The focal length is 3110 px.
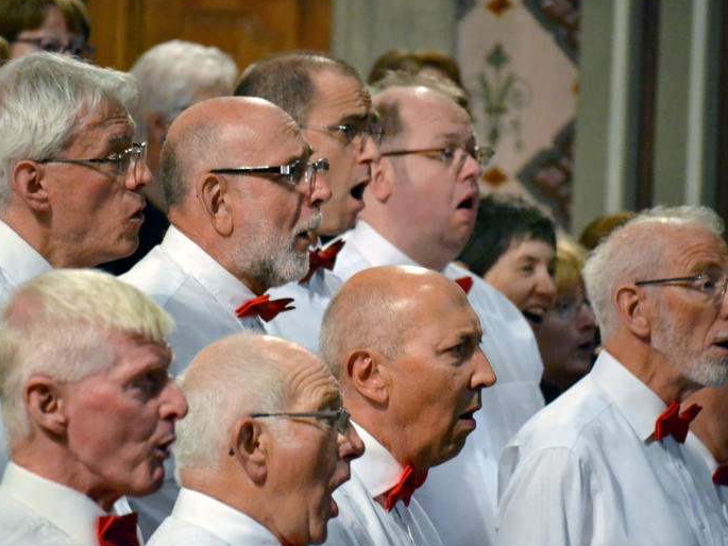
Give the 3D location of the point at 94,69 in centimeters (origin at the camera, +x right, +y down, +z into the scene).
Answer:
(-52, -39, 602)

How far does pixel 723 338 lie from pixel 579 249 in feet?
8.97

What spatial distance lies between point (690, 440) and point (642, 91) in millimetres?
4634

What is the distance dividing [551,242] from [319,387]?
440 cm

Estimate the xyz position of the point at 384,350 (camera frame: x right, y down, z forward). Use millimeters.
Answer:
(39, 150, 6043)

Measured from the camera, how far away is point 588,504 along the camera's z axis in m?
6.60

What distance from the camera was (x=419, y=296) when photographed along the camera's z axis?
6.12 meters

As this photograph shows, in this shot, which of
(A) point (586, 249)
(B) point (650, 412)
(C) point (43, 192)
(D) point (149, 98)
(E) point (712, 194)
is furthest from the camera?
(E) point (712, 194)

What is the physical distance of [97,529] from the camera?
4.56 meters

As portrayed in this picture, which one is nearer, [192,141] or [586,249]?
[192,141]

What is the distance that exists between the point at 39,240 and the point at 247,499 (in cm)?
102

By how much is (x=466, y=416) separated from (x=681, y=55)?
6.35 meters

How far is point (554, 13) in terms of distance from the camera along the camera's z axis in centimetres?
1273

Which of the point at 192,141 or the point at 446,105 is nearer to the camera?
the point at 192,141

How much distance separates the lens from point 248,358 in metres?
5.07

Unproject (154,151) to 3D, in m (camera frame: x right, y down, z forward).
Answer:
(-0.57, -0.33, 8.53)

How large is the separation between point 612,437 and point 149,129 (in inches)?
82.9

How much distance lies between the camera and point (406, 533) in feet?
19.8

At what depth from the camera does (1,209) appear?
5742 millimetres

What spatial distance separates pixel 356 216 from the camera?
7555 mm

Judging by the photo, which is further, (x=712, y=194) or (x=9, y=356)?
(x=712, y=194)

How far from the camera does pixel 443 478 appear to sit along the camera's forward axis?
287 inches

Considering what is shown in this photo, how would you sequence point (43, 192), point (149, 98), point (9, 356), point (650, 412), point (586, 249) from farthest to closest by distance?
point (586, 249) → point (149, 98) → point (650, 412) → point (43, 192) → point (9, 356)
